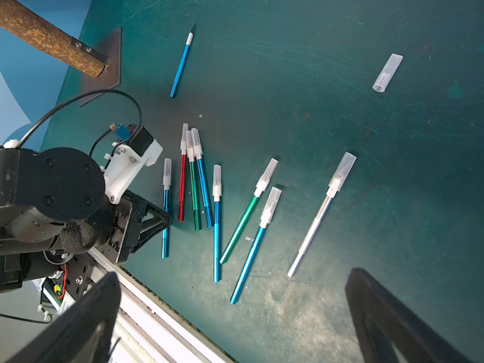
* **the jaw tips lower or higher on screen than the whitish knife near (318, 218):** lower
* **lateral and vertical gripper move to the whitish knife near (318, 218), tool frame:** right 3.9 inches, down 3.6 inches
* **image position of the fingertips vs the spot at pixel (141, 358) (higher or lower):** higher
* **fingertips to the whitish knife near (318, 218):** 7.9 inches
